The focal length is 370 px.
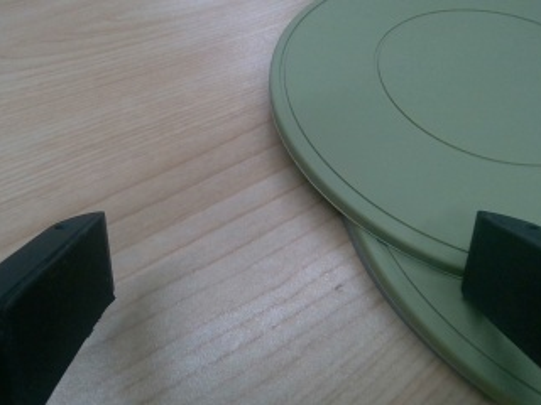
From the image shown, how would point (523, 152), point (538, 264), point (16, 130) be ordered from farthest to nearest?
point (16, 130)
point (523, 152)
point (538, 264)

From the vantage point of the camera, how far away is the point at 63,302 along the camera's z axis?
2.60 inches

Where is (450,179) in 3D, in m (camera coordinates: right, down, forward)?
(0.050, -0.006, 0.105)

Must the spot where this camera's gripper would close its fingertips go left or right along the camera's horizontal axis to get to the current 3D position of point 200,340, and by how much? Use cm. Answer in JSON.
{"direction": "left", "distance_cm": 2.2}

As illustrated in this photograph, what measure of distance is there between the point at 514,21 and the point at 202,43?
0.136 metres

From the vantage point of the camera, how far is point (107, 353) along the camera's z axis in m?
0.099

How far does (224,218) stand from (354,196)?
4.4 cm

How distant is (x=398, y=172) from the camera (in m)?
0.105

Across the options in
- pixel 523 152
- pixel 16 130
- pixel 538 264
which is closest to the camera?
pixel 538 264

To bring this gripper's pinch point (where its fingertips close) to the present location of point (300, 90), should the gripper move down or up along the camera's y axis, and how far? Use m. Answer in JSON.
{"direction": "up", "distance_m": 0.046}

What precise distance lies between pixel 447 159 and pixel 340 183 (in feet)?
0.107

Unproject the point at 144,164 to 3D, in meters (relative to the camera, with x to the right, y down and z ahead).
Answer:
(-0.046, -0.014, 0.132)

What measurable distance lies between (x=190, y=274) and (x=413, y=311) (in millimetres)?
64

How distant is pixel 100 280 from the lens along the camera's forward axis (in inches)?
3.09

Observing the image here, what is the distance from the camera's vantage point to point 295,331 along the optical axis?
0.104m

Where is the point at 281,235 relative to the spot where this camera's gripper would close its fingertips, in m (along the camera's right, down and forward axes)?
(0.001, 0.003, 0.006)

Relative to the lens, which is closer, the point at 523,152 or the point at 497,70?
the point at 523,152

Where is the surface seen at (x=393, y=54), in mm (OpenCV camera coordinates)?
(46, -55, 140)

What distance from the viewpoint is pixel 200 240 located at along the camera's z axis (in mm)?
117

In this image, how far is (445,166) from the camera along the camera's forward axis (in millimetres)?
107

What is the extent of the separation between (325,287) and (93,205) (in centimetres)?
8.2

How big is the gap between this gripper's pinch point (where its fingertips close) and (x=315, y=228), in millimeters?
14

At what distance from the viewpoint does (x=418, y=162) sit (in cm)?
10.7

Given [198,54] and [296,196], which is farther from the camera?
[198,54]

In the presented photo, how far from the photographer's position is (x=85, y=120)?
0.467ft

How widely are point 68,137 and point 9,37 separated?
78 mm
